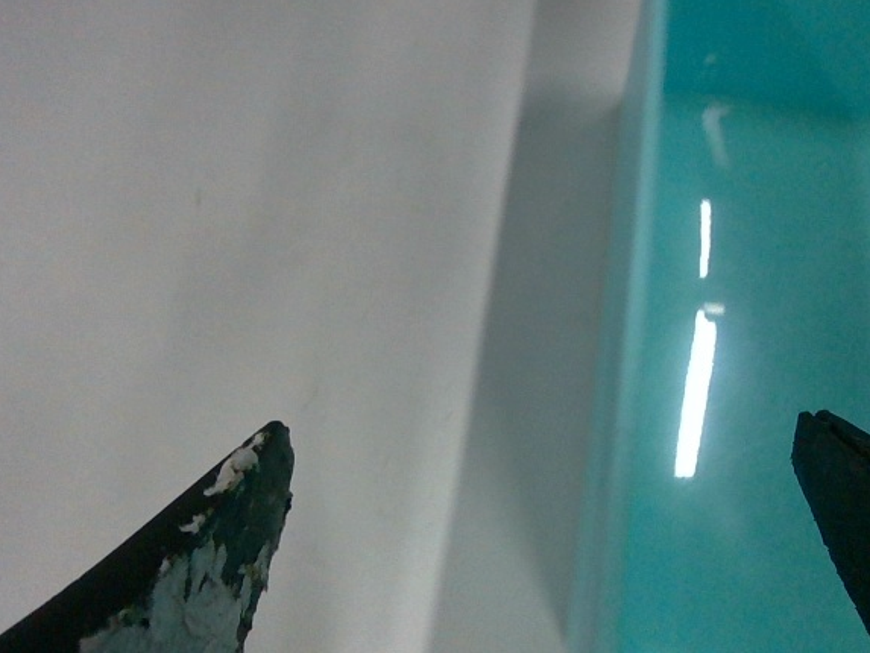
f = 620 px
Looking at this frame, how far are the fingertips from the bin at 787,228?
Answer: 16.9cm.
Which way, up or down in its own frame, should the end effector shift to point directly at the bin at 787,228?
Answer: Down.
